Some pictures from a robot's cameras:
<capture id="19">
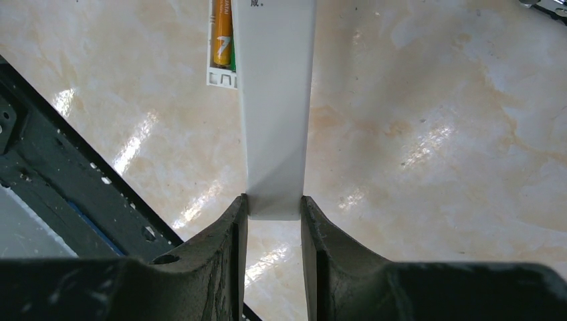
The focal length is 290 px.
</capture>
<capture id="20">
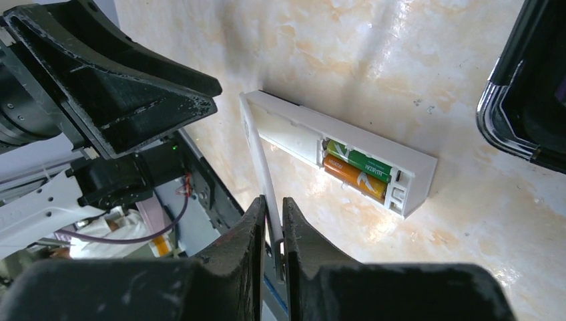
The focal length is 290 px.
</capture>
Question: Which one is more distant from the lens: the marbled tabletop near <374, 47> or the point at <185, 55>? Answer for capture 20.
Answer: The point at <185, 55>, it's more distant.

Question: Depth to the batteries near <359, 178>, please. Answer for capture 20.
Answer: Estimated at 0.159 m.

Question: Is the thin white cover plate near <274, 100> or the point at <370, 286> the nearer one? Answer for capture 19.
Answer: The point at <370, 286> is the nearer one.

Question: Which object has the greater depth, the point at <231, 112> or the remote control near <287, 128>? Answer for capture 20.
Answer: It's the point at <231, 112>.

